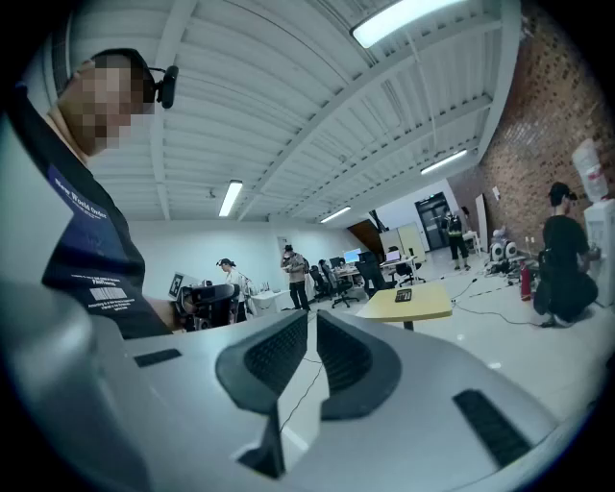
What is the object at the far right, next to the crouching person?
It looks like a white water dispenser with a bottle on top.
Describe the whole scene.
A wide fisheye view shows a workshop or office with a white beamed ceiling, long lights and a brick wall on the right. Several people are standing or crouching around the room, among desks, monitors and office chairs. A gripper with two dark jaws fills the foreground, with a yellow-topped table just beyond it.
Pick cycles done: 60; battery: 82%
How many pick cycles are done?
60 pick cycles
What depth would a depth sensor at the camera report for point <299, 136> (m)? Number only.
1.72
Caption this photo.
A fisheye view over a gripper shows several people working in a bright room with a white beamed ceiling.
